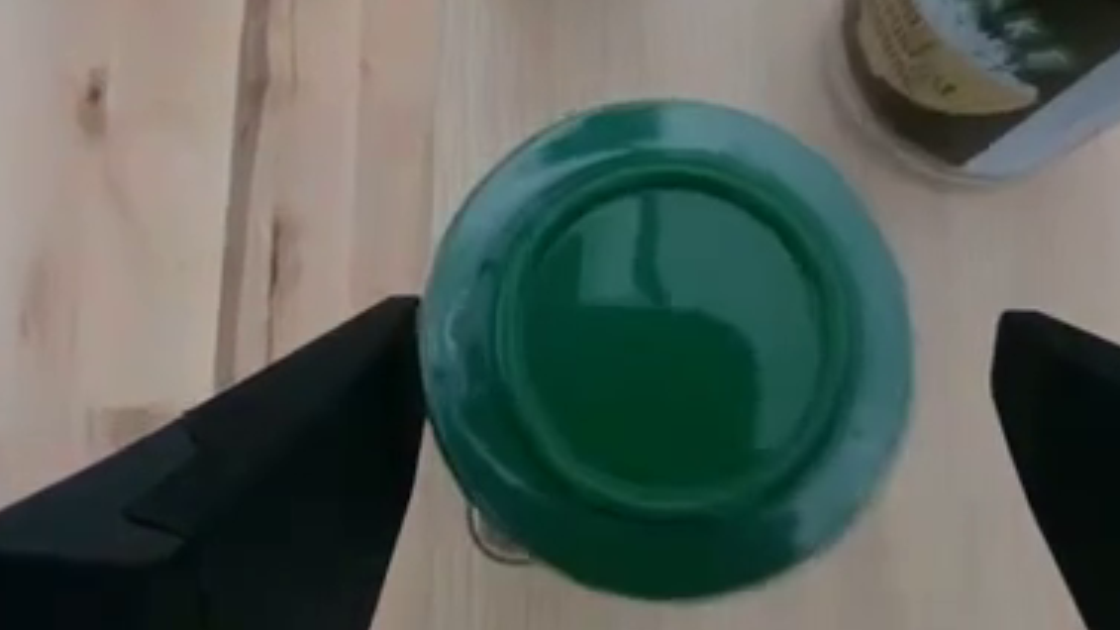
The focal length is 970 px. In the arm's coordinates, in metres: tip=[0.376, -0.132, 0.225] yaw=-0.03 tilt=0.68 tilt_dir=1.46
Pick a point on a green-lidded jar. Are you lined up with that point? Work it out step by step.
Green-lidded jar: pixel (661, 346)
Spot straight below the gripper: (719, 346)
Gap right in the image ≈ -0.009 m
Gap up in the image ≈ -0.004 m
Image right, in the arm's axes = (cos(yaw), sin(yaw)) = (cos(-0.03), sin(-0.03)) = (1.000, -0.030)
Image up, in the arm's axes = (-sin(yaw), cos(yaw)) = (0.030, 1.000)
Move = gap right · image right + gap up · image up = -0.009 · (1.000, -0.030) + (-0.004) · (0.030, 1.000) = (-0.009, -0.004) m
New position = tip + move = (0.376, -0.132) + (-0.009, -0.004) = (0.367, -0.136) m
Distance to move = √((-0.009)² + (-0.004)²) = 0.010 m
Lined up (within 0.02 m)? 0.010 < 0.02, so yes
